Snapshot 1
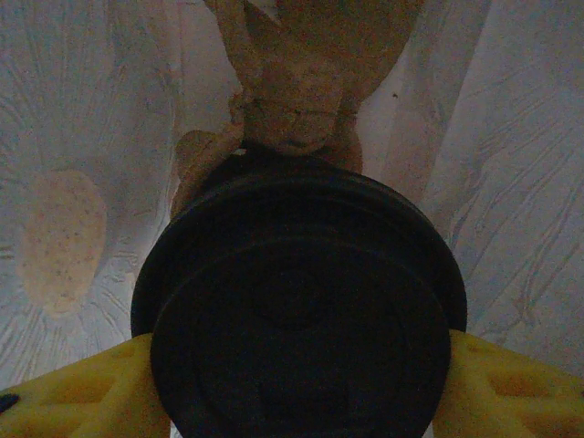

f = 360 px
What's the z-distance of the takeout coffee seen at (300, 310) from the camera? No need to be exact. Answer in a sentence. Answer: From the lens, the takeout coffee seen at (300, 310) is about 0.07 meters away.
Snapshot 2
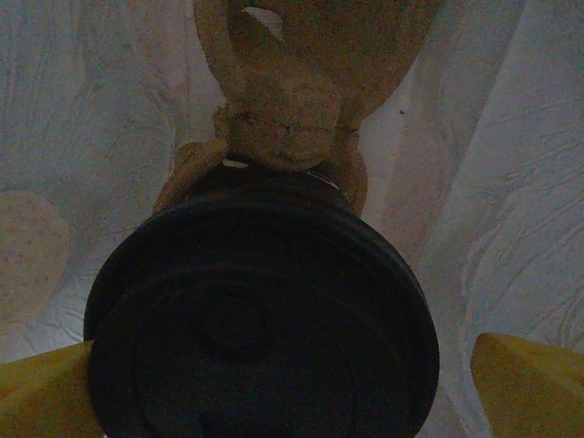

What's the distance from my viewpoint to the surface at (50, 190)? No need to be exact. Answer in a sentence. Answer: Relative to the camera, the surface at (50, 190) sits at a depth of 0.20 meters.
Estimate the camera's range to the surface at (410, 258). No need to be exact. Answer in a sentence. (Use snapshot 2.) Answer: The surface at (410, 258) is at a depth of 0.21 meters.
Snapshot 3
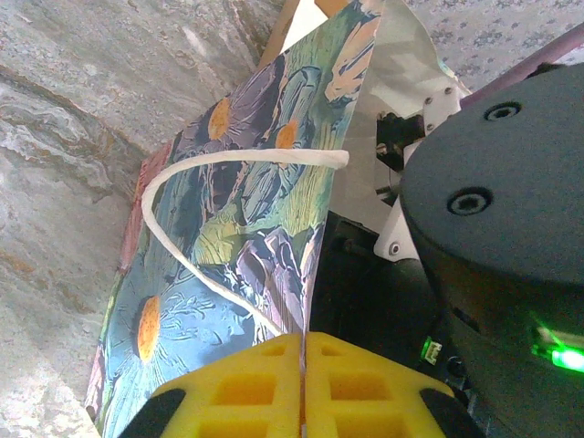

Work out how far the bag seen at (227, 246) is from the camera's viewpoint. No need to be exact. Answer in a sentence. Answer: Seen from the camera, the bag seen at (227, 246) lies at a depth of 0.14 meters.
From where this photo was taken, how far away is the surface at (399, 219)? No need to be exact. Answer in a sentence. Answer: Seen from the camera, the surface at (399, 219) lies at a depth of 0.15 meters.
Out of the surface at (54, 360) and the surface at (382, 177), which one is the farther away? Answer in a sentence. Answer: Looking at the surface at (54, 360) and the surface at (382, 177), the one further back is the surface at (54, 360).
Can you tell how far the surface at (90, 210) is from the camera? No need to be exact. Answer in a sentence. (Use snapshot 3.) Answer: From where the picture was taken, the surface at (90, 210) is about 0.29 meters away.
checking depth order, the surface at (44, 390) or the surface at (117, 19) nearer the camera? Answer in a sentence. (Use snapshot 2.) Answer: Between the surface at (44, 390) and the surface at (117, 19), the one that comes first in depth is the surface at (44, 390).
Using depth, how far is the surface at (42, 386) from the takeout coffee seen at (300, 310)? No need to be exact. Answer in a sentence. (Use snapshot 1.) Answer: A straight line from the surface at (42, 386) to the takeout coffee seen at (300, 310) would be 0.05 meters long.
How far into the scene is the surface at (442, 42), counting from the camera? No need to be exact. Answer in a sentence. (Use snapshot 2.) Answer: The surface at (442, 42) has a depth from the camera of 0.16 meters.
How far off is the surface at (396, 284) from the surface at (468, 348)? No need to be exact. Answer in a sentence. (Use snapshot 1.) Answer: The direct distance between the surface at (468, 348) and the surface at (396, 284) works out to 0.03 meters.
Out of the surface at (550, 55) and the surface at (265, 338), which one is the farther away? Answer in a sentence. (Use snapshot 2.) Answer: Between the surface at (550, 55) and the surface at (265, 338), the one lying at greater depth is the surface at (550, 55).
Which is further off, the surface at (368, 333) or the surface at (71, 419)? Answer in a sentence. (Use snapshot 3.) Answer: In terms of distance to the camera, between the surface at (368, 333) and the surface at (71, 419) the larger belongs to the surface at (71, 419).
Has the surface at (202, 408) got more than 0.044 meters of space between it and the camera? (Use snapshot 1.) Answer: Yes
